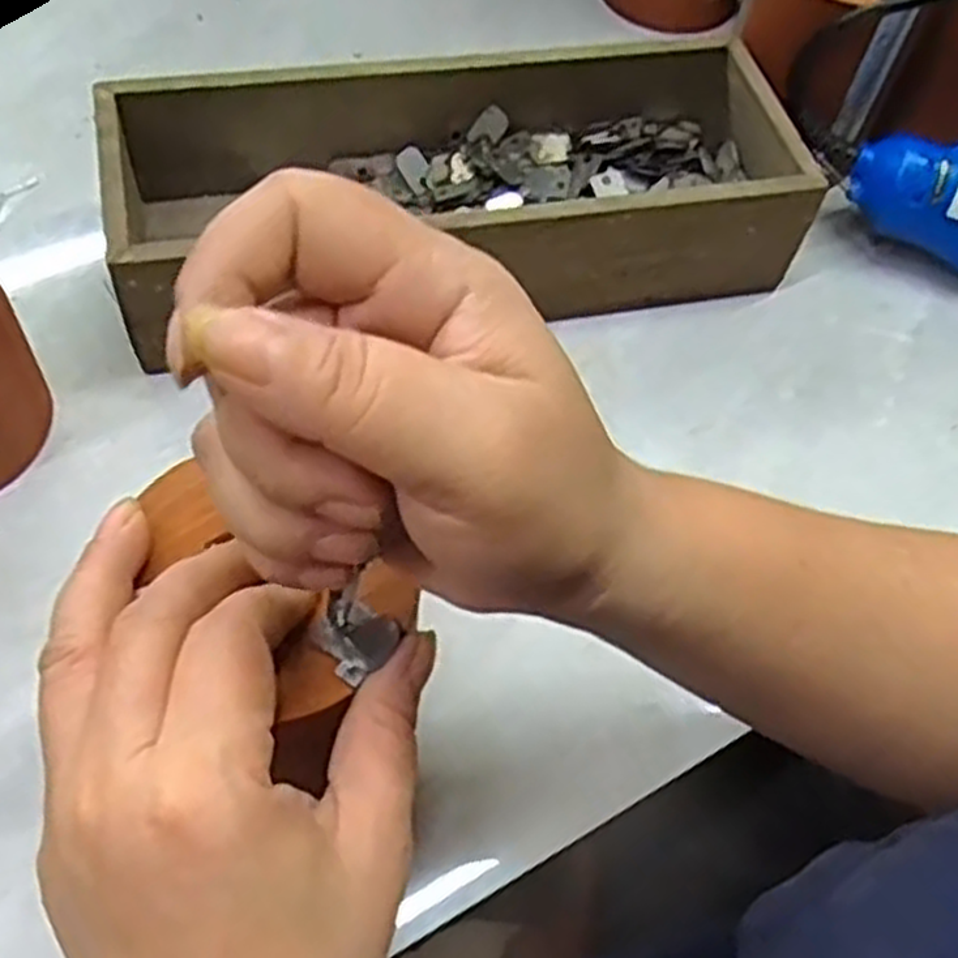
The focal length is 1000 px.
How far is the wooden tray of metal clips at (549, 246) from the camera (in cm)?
42.5
